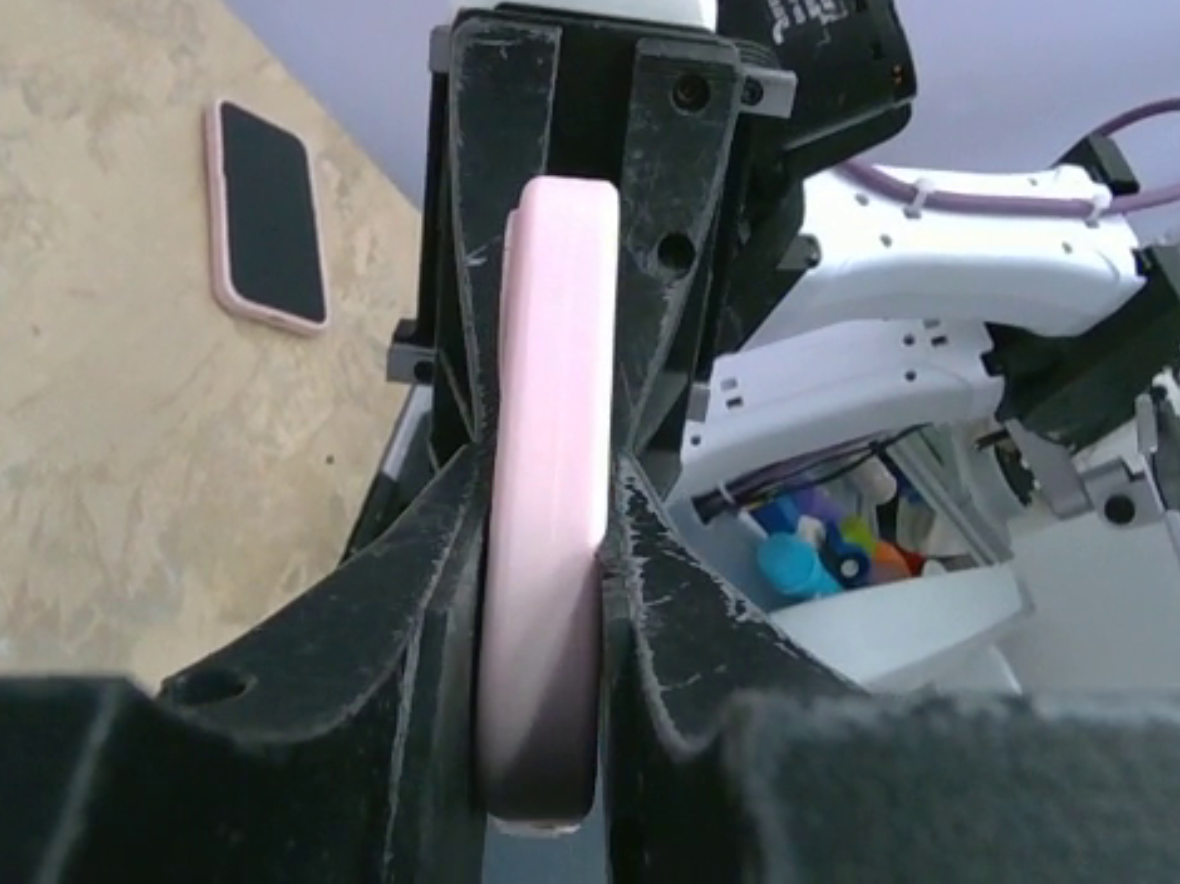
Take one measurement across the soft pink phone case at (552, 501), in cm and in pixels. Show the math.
Physical span ≈ 1.2 cm
Opposite edges: (493, 499), (608, 504)
Apparent span = √((608 - 493)² + (504 - 499)²) = 115 px
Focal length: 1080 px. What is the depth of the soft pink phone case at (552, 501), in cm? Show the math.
Depth = focal length · physical span / apparent span = 1080 · 1.2 / 115 = 11.3 cm
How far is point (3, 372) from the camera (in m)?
0.47
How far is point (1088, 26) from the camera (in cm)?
70.8
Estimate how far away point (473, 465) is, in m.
0.13
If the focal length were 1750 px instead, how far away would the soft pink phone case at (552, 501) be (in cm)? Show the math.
Depth = focal length · physical span / apparent span = 1750 · 1.2 / 115 = 18.3 cm
